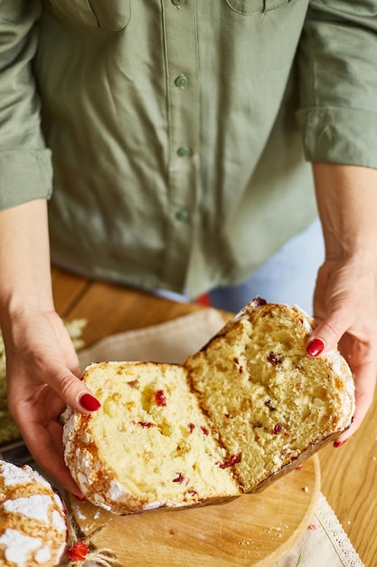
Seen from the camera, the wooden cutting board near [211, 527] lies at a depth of 75.9 centimetres.
